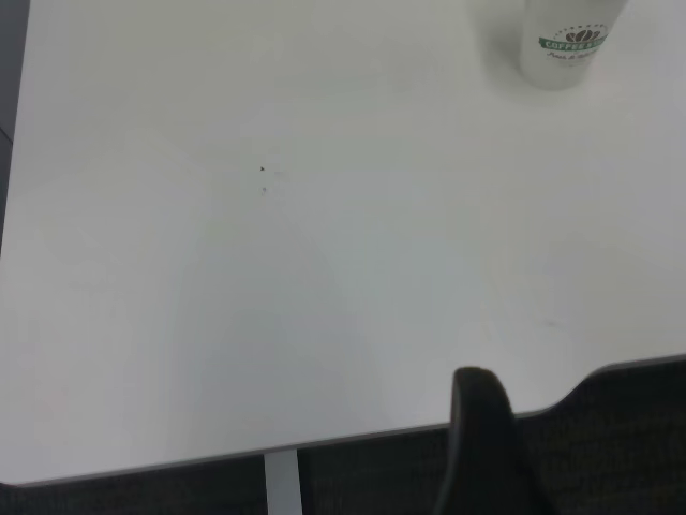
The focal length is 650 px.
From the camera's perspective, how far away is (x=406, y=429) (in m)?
0.468

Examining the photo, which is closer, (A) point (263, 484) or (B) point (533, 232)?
(B) point (533, 232)

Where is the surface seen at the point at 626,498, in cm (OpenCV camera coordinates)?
(51.3, 43.3, 123.3)

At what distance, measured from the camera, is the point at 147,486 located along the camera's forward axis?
1.293 meters

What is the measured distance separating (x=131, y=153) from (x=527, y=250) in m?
0.348

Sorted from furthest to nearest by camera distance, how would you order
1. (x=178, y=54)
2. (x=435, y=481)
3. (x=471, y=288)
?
(x=435, y=481) > (x=178, y=54) > (x=471, y=288)

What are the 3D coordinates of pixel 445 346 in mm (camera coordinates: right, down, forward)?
(71, 60, 489)

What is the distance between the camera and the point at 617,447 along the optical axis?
127.0cm

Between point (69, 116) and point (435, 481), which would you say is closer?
point (69, 116)

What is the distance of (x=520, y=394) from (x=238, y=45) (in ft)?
1.341

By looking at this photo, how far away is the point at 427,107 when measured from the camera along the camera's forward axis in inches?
23.02

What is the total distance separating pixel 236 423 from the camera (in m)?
0.472

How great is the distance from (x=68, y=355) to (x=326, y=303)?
19.9cm

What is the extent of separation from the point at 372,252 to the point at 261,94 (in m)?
0.191

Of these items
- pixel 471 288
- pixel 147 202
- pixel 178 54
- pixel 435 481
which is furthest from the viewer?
pixel 435 481

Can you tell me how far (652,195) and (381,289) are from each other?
0.233 meters

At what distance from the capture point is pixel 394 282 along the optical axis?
20.19 inches

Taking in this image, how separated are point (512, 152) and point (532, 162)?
0.018 meters

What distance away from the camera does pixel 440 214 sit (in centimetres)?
53.7

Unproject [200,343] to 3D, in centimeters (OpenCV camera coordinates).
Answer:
(-11.3, 6.0, 50.0)

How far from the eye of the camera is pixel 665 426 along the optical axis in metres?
1.282

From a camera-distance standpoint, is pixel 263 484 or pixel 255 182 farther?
pixel 263 484

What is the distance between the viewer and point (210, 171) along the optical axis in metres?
0.568
